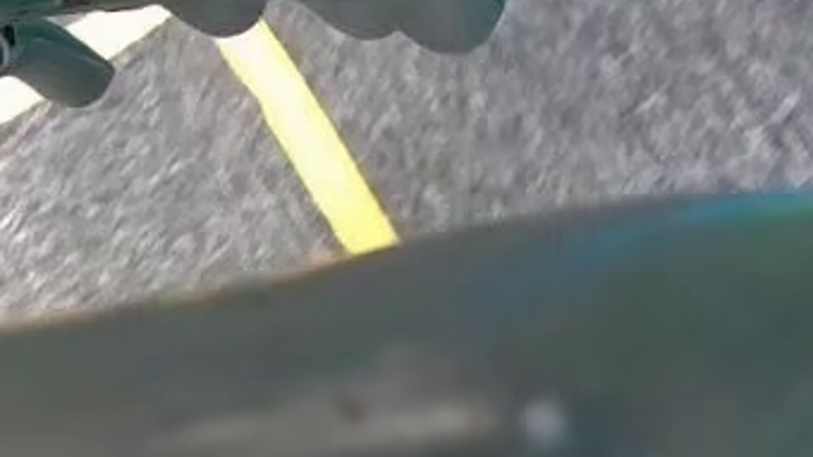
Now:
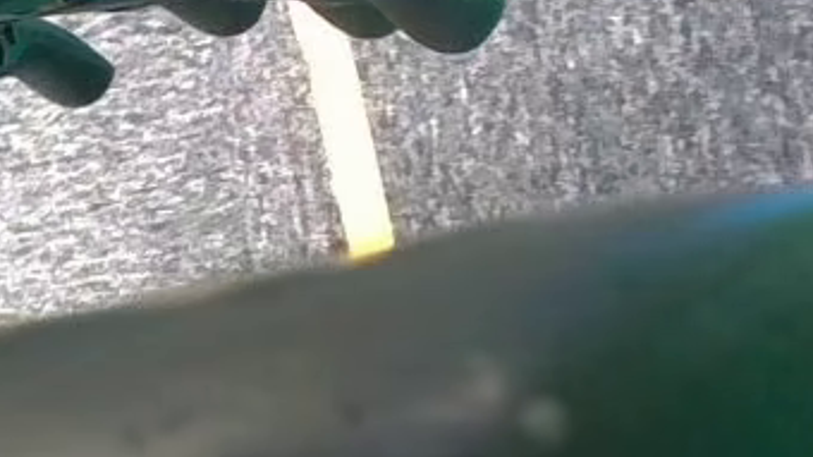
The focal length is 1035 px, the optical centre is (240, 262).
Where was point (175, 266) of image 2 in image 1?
hidden
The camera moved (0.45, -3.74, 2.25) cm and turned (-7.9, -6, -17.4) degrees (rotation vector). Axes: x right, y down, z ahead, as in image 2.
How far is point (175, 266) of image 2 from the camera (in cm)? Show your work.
Same point in image 1: hidden, so can't triangulate
Depth ≈ 64.8 cm
